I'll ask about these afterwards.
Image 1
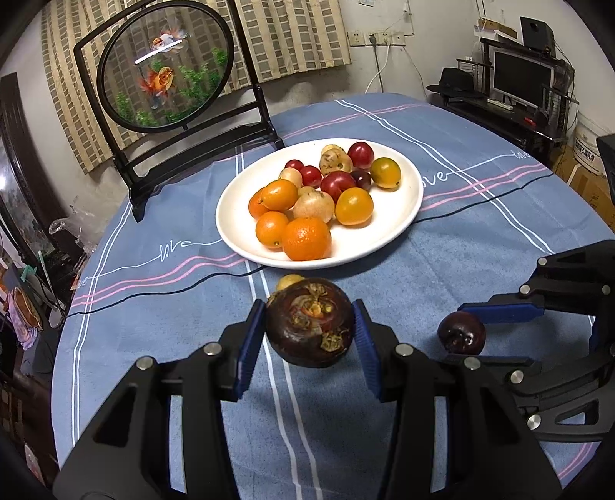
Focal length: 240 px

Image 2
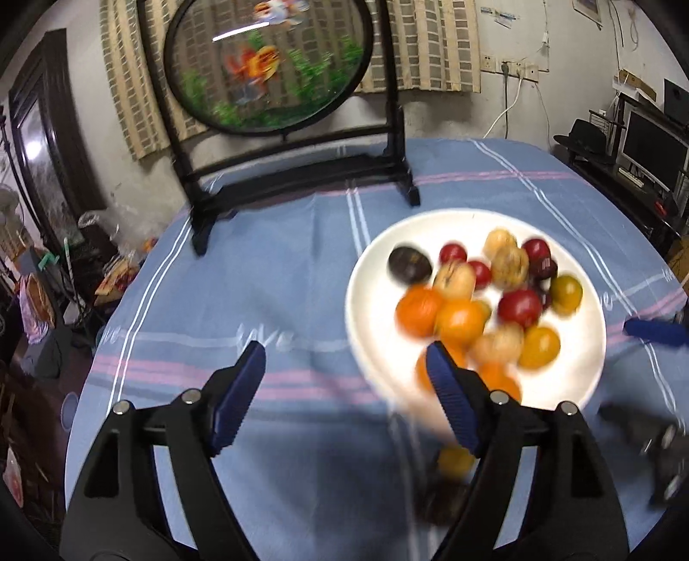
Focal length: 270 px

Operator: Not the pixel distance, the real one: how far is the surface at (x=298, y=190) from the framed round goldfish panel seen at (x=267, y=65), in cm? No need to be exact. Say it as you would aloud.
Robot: twenty-one centimetres
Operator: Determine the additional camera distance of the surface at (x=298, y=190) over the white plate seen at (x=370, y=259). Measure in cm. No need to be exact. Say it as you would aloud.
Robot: fifteen centimetres
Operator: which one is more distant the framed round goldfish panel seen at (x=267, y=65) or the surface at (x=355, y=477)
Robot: the framed round goldfish panel seen at (x=267, y=65)
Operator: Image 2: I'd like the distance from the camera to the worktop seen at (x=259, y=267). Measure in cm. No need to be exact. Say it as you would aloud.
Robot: thirty-one centimetres
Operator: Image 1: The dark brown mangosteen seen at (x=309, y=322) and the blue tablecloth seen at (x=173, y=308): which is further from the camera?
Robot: the blue tablecloth
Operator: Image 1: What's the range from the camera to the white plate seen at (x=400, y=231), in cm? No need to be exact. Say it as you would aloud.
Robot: twenty centimetres
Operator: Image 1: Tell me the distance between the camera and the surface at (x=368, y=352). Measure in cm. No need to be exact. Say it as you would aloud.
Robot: eight centimetres
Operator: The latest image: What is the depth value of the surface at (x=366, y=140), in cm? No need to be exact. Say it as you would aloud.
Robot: ninety-eight centimetres
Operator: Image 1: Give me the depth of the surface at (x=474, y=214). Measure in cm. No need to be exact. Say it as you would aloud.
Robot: twenty-three centimetres
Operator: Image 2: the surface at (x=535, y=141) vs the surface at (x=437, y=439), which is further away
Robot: the surface at (x=535, y=141)
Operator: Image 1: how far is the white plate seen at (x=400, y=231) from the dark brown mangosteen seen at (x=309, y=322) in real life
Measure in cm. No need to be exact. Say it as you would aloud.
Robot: fourteen centimetres
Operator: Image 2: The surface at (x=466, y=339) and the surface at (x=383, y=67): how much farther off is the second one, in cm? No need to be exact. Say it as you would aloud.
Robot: thirteen centimetres
